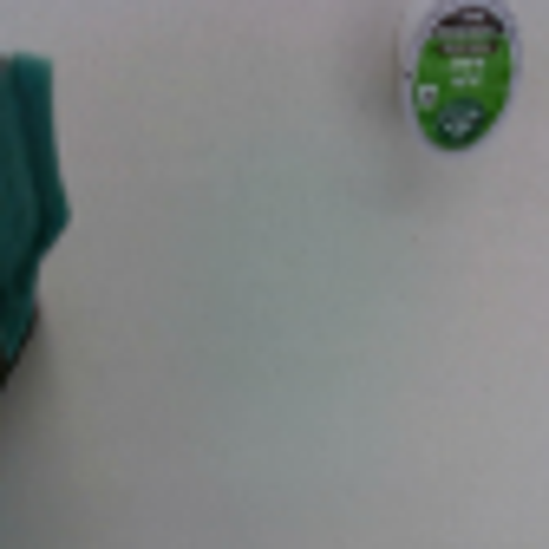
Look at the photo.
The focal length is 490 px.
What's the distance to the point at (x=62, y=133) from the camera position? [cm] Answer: 27.1
